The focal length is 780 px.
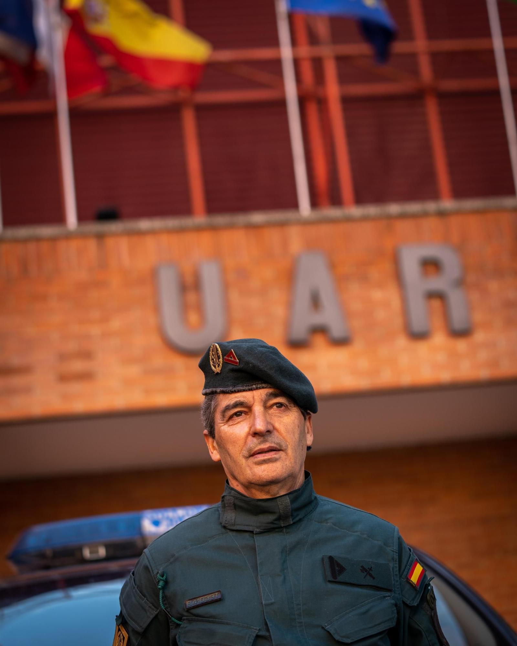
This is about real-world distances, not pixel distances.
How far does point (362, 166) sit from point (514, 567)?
4.74 metres

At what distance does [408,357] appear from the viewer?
20.4ft

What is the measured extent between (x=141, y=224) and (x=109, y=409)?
149 cm

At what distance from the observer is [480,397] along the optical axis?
706cm

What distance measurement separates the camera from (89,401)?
5996 millimetres

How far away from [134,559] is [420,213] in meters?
4.42

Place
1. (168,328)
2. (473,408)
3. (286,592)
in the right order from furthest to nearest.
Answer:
(473,408) > (168,328) > (286,592)

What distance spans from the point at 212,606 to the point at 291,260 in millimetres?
4744

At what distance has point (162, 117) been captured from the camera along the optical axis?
9.05 m

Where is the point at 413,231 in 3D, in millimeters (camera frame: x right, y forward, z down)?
(1276, 6422, -756)

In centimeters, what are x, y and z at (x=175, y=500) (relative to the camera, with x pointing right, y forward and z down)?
(-87, 815, 185)

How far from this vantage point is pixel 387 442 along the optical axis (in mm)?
8328

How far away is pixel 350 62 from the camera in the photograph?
9.36 m

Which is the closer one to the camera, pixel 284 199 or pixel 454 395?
pixel 454 395

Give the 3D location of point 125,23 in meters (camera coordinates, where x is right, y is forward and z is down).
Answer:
(-1.14, 6.70, -2.57)

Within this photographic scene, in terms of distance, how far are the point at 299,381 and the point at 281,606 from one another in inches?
20.3

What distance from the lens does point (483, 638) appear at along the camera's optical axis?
2.51 meters

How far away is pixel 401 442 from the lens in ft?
27.7

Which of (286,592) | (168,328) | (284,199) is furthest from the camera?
(284,199)

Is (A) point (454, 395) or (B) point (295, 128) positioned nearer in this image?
(A) point (454, 395)

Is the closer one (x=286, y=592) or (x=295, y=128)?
(x=286, y=592)

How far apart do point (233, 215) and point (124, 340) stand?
1.38 meters

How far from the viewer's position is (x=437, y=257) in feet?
20.8
